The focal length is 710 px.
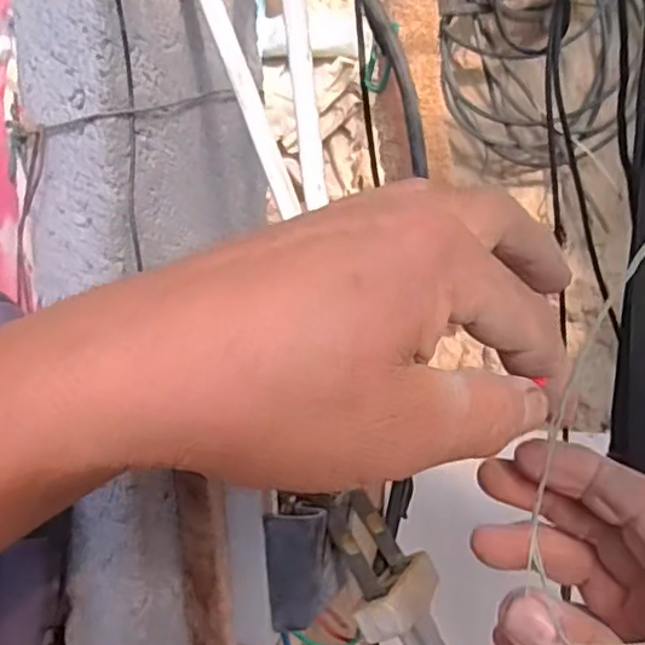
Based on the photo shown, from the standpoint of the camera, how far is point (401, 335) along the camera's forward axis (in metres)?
0.169

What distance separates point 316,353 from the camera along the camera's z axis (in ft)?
0.527

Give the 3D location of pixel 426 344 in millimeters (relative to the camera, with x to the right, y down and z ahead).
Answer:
(26, 5, 177)

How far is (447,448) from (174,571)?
8.23 inches

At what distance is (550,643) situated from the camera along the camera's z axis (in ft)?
0.716

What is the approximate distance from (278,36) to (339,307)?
75.4 centimetres

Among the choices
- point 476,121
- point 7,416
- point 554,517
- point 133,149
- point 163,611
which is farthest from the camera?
point 476,121

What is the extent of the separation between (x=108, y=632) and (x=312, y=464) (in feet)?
0.742

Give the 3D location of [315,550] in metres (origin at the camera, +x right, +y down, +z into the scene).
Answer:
(-0.003, 0.106, 0.335)

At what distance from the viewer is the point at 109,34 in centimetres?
28.7

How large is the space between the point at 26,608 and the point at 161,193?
0.643 feet

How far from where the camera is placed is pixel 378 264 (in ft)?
0.564

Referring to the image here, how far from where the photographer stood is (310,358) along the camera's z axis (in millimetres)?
160

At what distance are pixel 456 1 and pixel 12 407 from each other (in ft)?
2.316

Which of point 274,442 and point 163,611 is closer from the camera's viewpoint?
point 274,442

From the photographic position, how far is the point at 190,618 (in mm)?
347

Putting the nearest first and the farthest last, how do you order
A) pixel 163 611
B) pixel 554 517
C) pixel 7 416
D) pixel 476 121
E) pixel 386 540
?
pixel 7 416
pixel 554 517
pixel 163 611
pixel 386 540
pixel 476 121

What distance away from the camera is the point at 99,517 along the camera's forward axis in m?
0.330

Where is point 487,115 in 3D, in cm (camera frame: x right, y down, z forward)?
(18.0, -22.6, 75.7)

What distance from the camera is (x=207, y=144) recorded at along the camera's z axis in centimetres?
35.4

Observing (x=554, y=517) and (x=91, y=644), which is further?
(x=91, y=644)

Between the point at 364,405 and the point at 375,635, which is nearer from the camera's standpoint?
the point at 364,405

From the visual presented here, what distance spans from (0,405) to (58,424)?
0.041 ft
